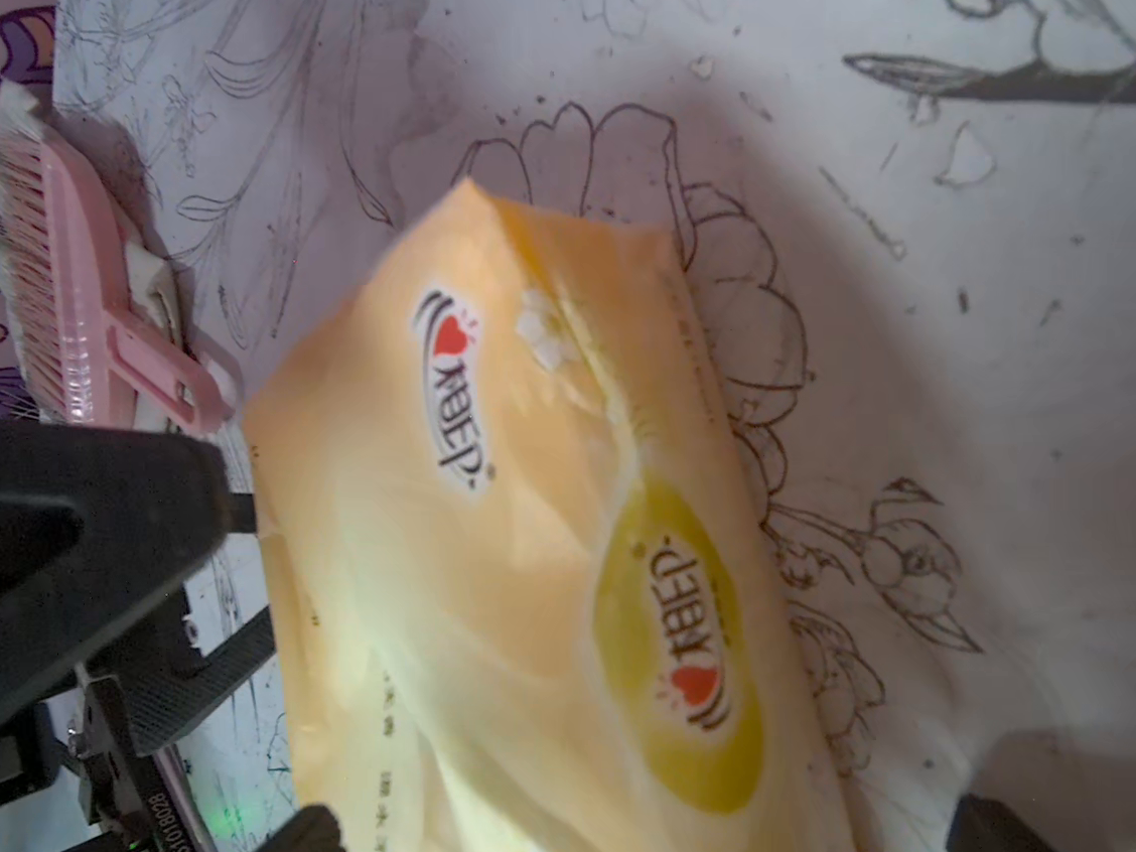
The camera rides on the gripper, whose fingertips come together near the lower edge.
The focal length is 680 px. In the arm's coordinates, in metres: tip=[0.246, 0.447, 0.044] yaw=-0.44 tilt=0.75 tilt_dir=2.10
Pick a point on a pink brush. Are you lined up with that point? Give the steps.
Pink brush: at (102, 355)
Where the gripper would land if lowered straight down: (650, 846)
Error right in the image ~ -0.306 m
Error up in the image ~ 0.076 m
Image right, in the arm's axes = (cos(yaw), sin(yaw)) = (cos(-0.44), sin(-0.44)) = (0.905, -0.426)
Image up, in the arm's axes = (-sin(yaw), cos(yaw)) = (0.426, 0.905)
Move = error right * image right + error up * image up = -0.306 * (0.905, -0.426) + 0.076 * (0.426, 0.905) = (-0.245, 0.199) m
Target = tip + move = (0.246, 0.447) + (-0.245, 0.199) = (0.001, 0.646) m
Distance to move = sqrt((-0.245)**2 + 0.199**2) = 0.316 m
Lined up (within 0.02 m)? 0.316 >= 0.02, so no
